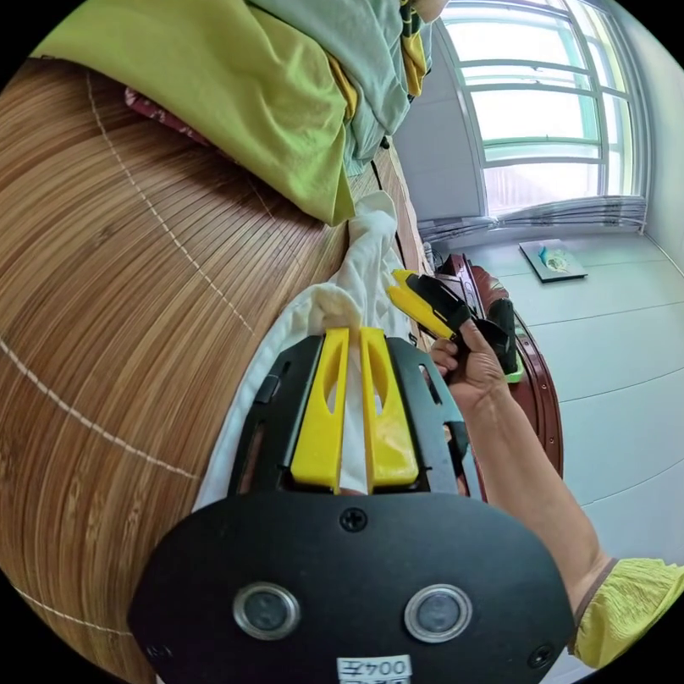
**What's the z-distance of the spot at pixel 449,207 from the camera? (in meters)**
2.090 m

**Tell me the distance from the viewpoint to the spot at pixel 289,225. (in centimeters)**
17.3 cm

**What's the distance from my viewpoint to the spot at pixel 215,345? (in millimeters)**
104 mm

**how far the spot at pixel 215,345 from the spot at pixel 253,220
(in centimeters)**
8.6 cm

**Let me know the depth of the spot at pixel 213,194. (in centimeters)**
10.6 cm

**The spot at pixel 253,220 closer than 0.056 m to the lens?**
Nope

